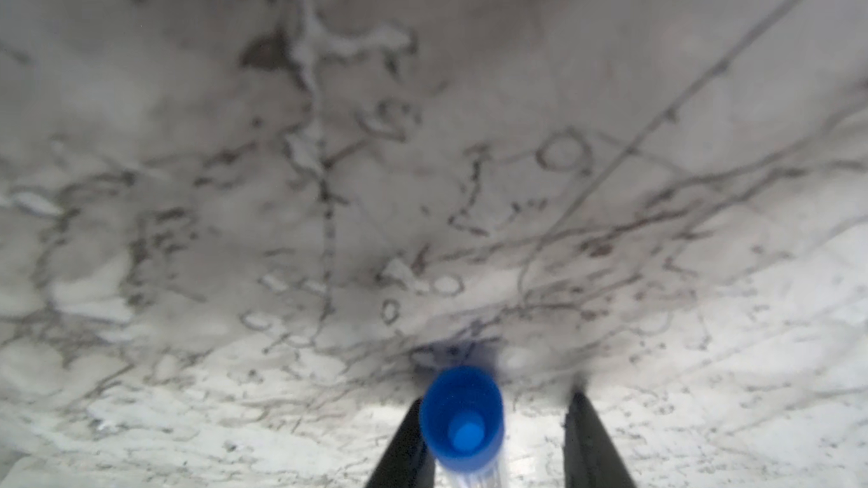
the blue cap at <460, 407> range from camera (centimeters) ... 7.9
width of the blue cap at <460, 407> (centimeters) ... 1.5
